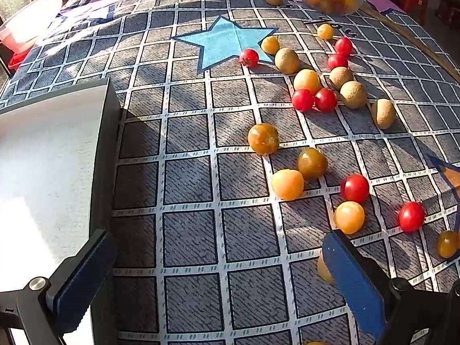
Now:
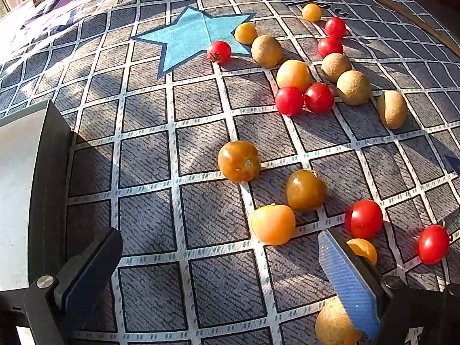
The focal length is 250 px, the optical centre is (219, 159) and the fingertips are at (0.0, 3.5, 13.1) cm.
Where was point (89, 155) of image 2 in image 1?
[139, 127]
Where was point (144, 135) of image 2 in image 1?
[187, 116]
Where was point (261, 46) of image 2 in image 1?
[283, 57]
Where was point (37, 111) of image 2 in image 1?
[92, 87]
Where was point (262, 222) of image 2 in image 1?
[279, 181]
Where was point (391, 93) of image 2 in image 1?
[382, 100]
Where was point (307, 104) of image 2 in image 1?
[316, 104]
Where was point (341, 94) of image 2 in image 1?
[343, 99]
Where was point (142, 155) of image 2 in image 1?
[186, 130]
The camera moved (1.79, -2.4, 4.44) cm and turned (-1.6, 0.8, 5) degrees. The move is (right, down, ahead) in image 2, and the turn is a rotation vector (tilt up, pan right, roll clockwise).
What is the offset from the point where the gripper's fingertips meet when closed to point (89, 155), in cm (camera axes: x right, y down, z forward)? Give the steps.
In image 1: (139, 127)
Lens distortion: too large to triangulate
Depth by eye: about 16.0 cm
Right of the camera: about -9.2 cm
Down from the camera: about -0.3 cm
Offset = (right, down, depth) - fingertips = (-9.2, -0.3, 16.0) - (0.0, 3.5, 13.1) = (-9.2, -3.8, 2.9) cm
Would closing now pinch that exact spot? no
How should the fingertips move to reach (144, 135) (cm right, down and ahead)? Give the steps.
In image 1: (187, 116)
Lens distortion: too large to triangulate
Depth by eye: about 16.4 cm
Right of the camera: about -5.1 cm
Down from the camera: about -1.6 cm
Offset = (right, down, depth) - fingertips = (-5.1, -1.6, 16.4) - (0.0, 3.5, 13.1) = (-5.1, -5.1, 3.3) cm
Would closing now pinch that exact spot? no
